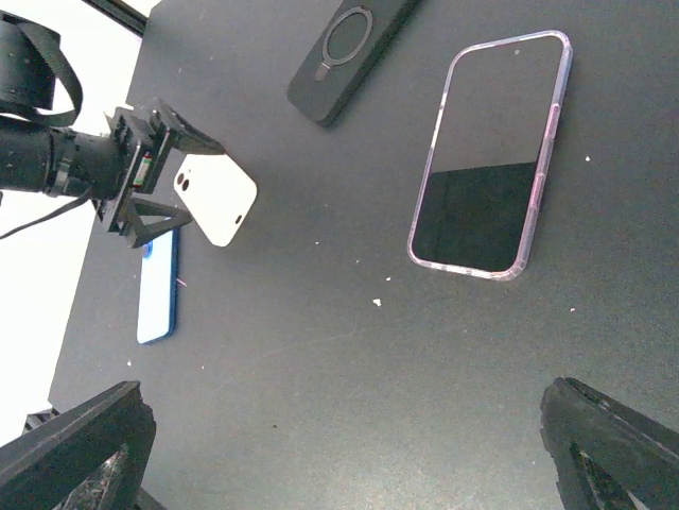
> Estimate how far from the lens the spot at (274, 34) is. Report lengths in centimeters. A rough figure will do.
46 centimeters
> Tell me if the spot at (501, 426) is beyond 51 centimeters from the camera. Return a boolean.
false
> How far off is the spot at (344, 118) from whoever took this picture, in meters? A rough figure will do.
0.36 meters
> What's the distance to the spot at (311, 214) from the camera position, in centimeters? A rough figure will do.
36 centimeters
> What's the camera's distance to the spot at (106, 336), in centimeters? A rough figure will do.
56 centimeters
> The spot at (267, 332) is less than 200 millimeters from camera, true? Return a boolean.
false
